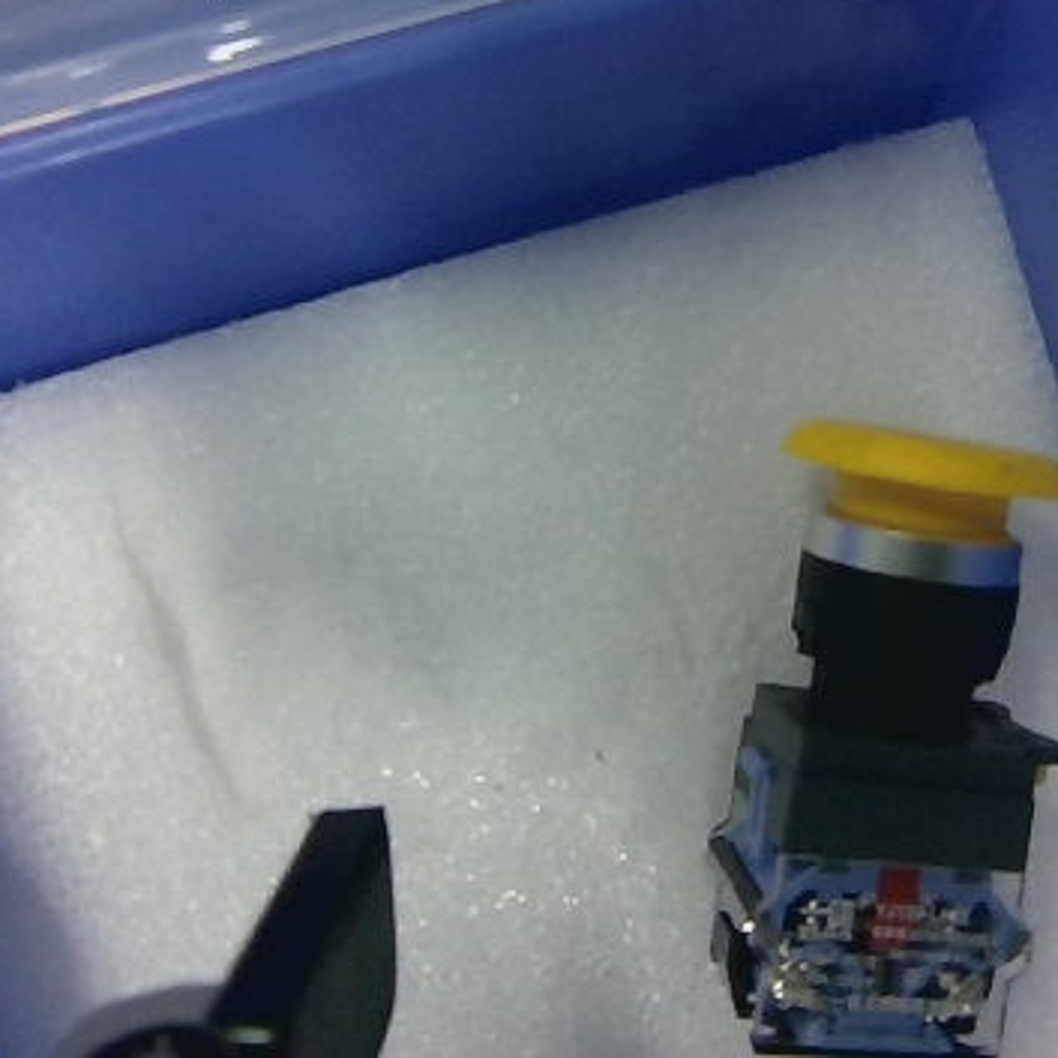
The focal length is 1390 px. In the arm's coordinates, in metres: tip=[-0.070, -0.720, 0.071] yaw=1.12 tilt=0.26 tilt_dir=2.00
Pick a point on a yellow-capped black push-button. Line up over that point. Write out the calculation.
Yellow-capped black push-button: at (900, 771)
Going straight down, the gripper lands at: (779, 820)
Gap right in the picture ≈ 0.015 m
Gap up in the picture ≈ 0.005 m
Picture right, in the arm's axes = (cos(yaw), sin(yaw)) = (cos(1.12), sin(1.12)) = (0.436, 0.900)
Picture up, in the arm's axes = (-sin(yaw), cos(yaw)) = (-0.900, 0.436)
Move = gap right * picture right + gap up * picture up = 0.015 * (0.436, 0.900) + 0.005 * (-0.900, 0.436) = (0.002, 0.016) m
New position = tip + move = (-0.070, -0.720) + (0.002, 0.016) = (-0.068, -0.704) m
Length of the move = sqrt(0.002^2 + 0.016^2) = 0.016 m
Lined up before the move (within 0.02 m)? 0.016 < 0.02, so yes
